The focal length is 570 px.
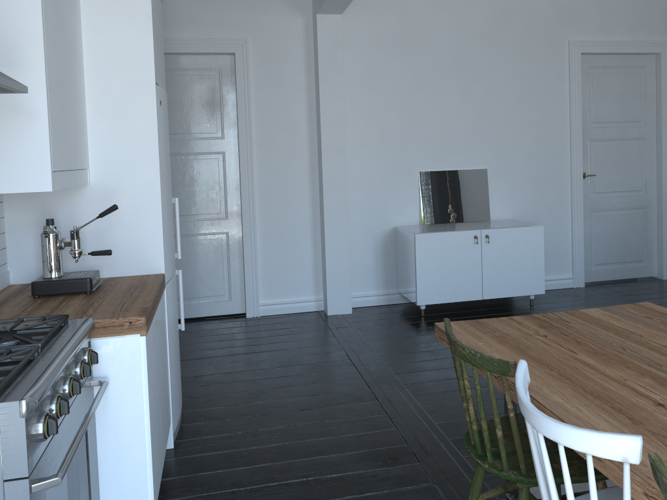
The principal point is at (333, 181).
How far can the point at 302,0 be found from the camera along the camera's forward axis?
16.9 ft

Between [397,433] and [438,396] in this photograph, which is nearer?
[397,433]

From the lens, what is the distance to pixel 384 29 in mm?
5308

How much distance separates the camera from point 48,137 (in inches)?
81.7

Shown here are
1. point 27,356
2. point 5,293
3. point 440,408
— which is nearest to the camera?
point 27,356

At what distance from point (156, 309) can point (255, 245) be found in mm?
2731

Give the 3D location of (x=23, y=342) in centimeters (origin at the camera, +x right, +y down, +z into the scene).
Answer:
(-92, 48, 170)

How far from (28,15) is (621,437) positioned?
7.20 feet

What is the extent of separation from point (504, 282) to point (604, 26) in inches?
111

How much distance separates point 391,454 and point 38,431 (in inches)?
70.5

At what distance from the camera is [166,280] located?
285 cm

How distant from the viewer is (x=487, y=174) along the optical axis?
5557 millimetres

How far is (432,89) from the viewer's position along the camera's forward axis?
17.8ft

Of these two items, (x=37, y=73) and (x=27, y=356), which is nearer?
(x=27, y=356)

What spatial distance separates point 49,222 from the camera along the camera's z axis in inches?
96.0

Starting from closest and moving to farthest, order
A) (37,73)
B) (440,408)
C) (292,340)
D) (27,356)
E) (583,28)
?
1. (27,356)
2. (37,73)
3. (440,408)
4. (292,340)
5. (583,28)

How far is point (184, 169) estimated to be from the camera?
505 cm

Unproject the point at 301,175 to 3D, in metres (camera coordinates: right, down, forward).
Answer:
(-0.29, -0.06, 5.20)

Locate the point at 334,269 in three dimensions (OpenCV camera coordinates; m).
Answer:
(0.01, 0.78, 5.09)

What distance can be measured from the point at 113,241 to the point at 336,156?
260cm

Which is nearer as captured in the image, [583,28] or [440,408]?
[440,408]

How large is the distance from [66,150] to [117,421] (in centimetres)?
107

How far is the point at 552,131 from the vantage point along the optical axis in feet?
18.7
